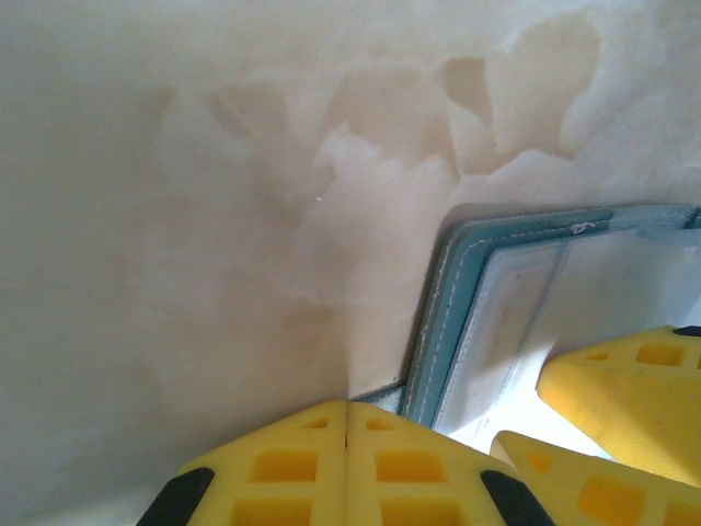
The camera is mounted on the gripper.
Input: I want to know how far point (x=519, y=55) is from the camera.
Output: 7.3 centimetres
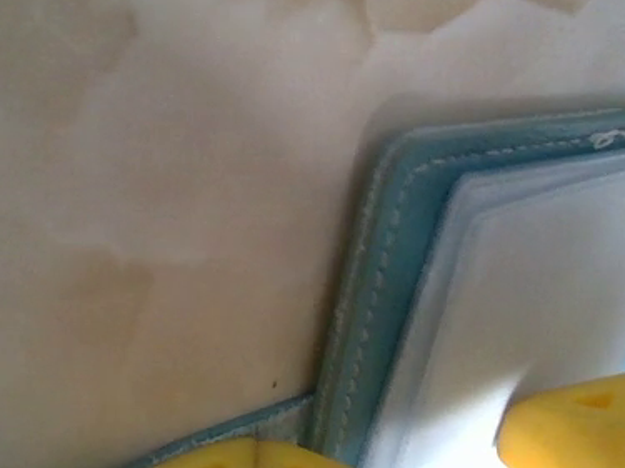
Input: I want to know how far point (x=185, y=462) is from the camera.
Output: 8.2 centimetres
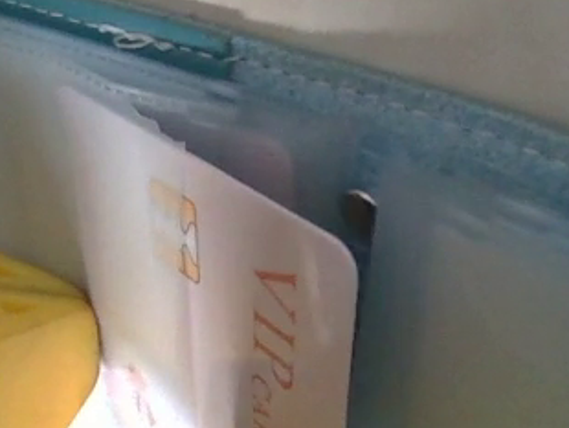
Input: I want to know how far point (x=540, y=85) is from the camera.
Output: 6.9 centimetres
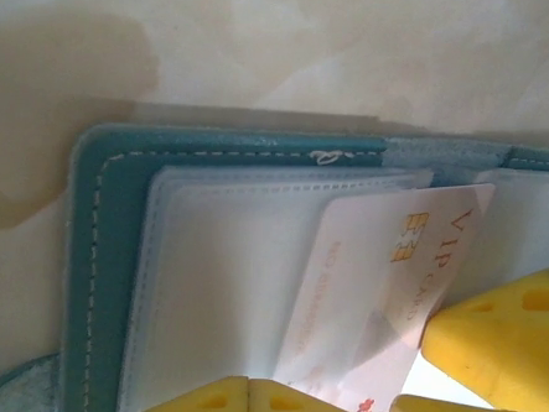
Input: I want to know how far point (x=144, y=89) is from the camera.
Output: 6.8 centimetres
